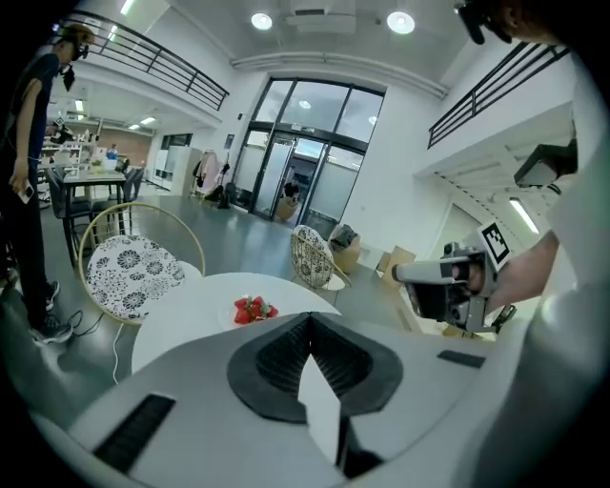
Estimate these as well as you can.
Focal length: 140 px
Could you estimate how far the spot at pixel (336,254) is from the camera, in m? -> I'd say 2.418m.
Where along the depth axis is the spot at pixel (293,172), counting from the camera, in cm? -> Around 360.4cm.
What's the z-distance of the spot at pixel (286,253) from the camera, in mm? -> Estimated at 2589mm.
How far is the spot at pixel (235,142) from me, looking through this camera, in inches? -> Somewhere near 132.3in.
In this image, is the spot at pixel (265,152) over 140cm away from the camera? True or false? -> True
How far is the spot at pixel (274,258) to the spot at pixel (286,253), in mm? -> Somewhere around 352mm.
